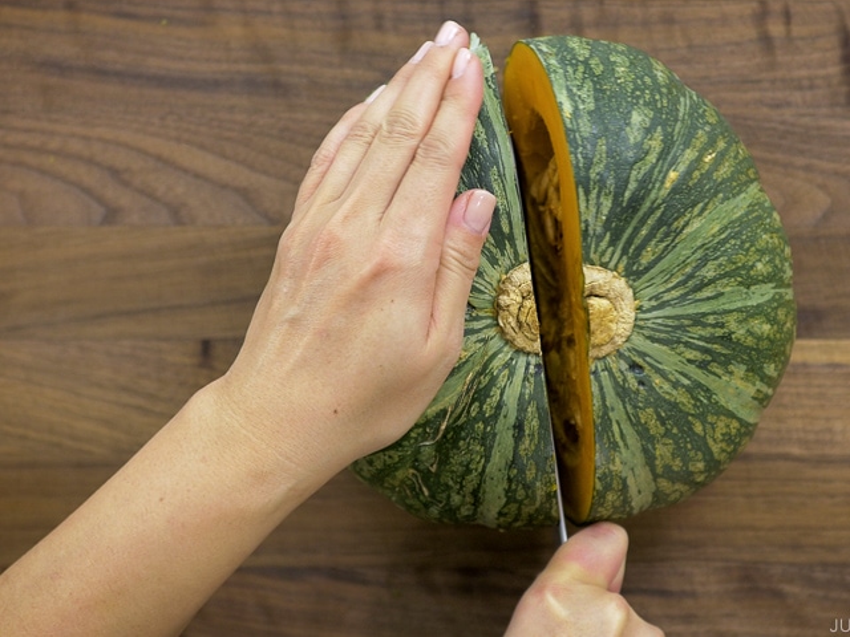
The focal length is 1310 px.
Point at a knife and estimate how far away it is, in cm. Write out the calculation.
Location: (559, 498)
Opposite edges: (551, 420), (563, 544)
Apparent span = √((563 − 551)² + (544 − 420)²) = 125 px
Actual span ≈ 5.0 cm
Distance from the camera = focal length × actual span / apparent span = 1310 × 5.0 / 125 = 52.4 cm
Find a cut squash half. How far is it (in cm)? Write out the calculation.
Location: (554, 270)
Opposite edges: (526, 47), (582, 520)
Apparent span = √((582 − 526)² + (520 − 47)²) = 476 px
Actual span ≈ 18.9 cm
Distance from the camera = focal length × actual span / apparent span = 1310 × 18.9 / 476 = 52.0 cm
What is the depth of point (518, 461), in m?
0.500
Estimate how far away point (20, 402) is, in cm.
59.7
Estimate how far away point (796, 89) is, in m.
0.606
